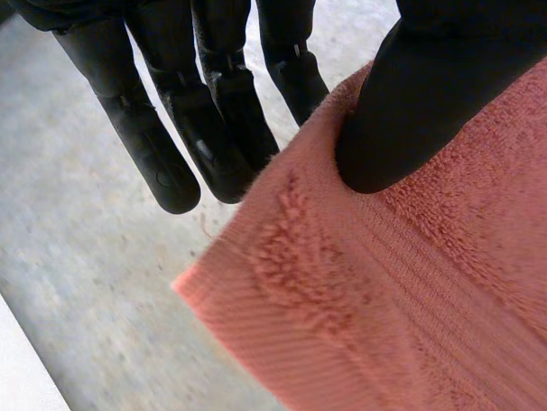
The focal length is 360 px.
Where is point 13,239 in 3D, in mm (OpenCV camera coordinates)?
(-527, 70, 710)

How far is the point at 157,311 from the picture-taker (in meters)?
0.583

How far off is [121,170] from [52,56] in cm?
38.0

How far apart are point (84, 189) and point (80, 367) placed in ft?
1.068

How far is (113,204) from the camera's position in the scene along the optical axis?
0.663 m

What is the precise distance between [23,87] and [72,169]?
0.288 meters

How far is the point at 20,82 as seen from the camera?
0.823 metres

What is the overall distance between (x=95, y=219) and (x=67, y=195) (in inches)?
3.72

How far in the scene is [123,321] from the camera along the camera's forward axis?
23.51 inches

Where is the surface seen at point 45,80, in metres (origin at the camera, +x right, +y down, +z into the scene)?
(-0.521, -0.285, 0.800)

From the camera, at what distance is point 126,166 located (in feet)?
2.222

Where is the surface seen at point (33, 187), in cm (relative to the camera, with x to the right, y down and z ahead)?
(-50.0, -3.8, 73.1)

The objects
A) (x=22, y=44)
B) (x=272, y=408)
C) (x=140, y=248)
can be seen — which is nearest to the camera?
(x=272, y=408)

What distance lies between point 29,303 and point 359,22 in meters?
0.791

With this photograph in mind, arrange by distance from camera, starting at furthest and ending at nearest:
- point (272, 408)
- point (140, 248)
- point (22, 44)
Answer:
1. point (22, 44)
2. point (140, 248)
3. point (272, 408)

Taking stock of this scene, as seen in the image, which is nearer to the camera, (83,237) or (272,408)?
(272,408)

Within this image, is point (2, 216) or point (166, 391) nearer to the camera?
point (166, 391)

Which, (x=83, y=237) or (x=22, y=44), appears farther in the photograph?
(x=22, y=44)

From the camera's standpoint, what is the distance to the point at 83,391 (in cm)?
58.5

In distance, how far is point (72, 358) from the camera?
1.988 ft

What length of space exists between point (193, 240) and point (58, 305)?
291 millimetres

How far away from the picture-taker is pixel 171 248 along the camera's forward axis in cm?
60.6

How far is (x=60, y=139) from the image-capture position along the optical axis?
742 millimetres
